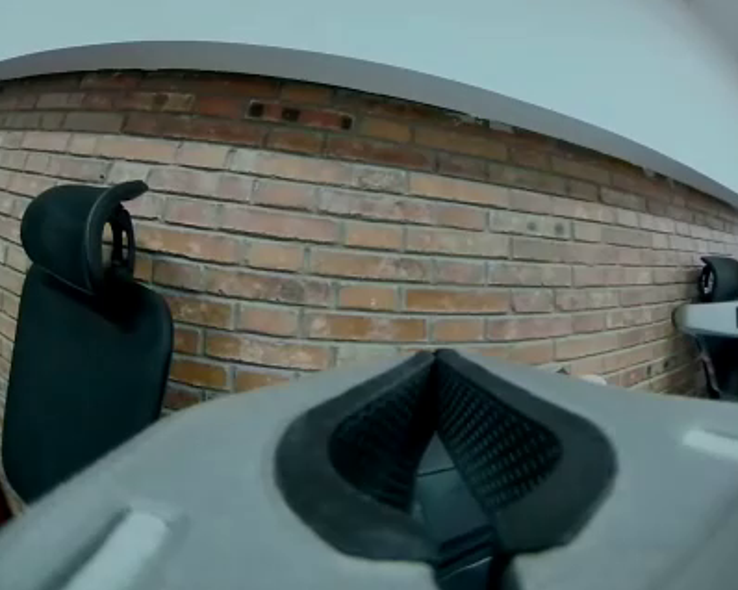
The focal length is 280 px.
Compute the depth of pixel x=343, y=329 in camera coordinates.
The camera depth at pixel x=343, y=329 is 541 mm.

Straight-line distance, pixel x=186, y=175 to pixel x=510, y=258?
Pixel x=510, y=258 lies at a distance from pixel x=186, y=175 of about 700 mm.

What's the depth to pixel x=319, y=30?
Pixel x=319, y=30 appears at a camera distance of 358 mm.

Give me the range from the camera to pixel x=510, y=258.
The picture puts pixel x=510, y=258 at a depth of 555 mm.

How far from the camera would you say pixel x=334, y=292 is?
Looking through the camera, pixel x=334, y=292 is about 535 mm away.

